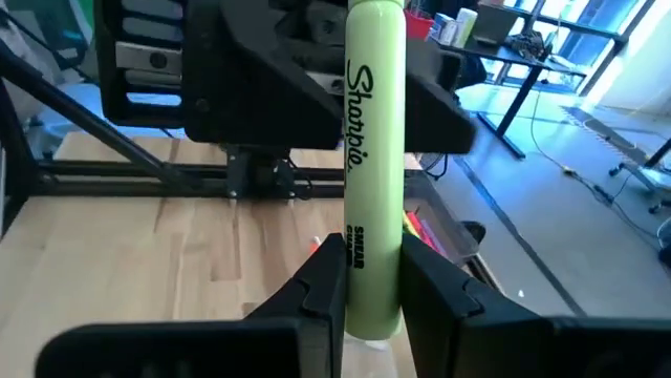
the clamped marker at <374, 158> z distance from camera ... 0.09 metres
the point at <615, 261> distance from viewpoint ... 2.19 metres
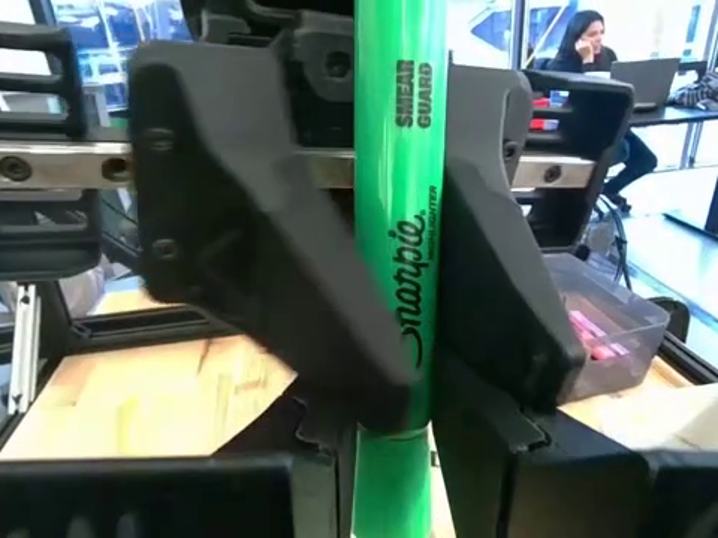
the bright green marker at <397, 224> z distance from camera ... 0.08 metres
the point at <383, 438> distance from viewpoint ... 0.09 metres
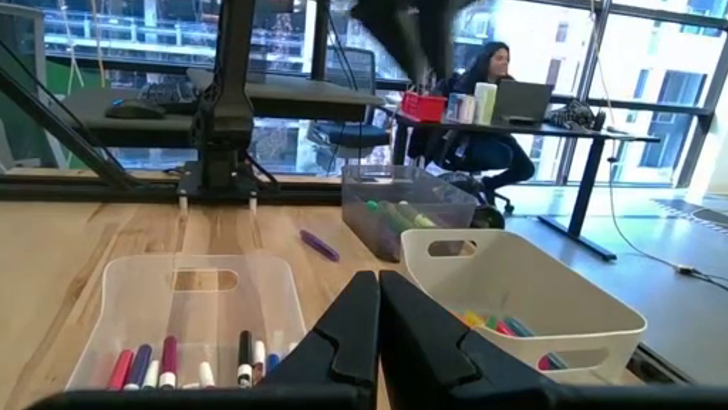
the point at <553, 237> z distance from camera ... 3.36 metres
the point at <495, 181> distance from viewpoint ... 3.12 metres
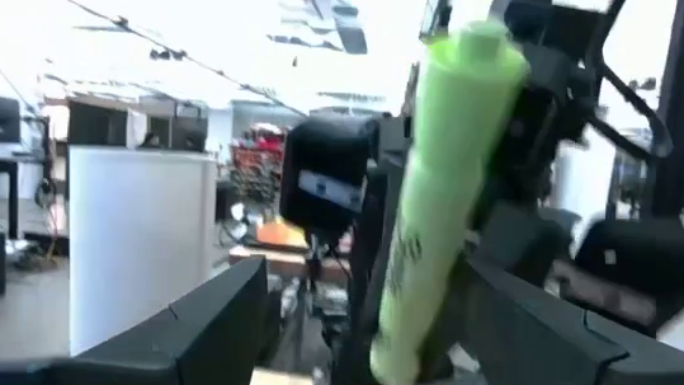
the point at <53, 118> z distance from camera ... 4.07 metres
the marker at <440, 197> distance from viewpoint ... 0.09 metres
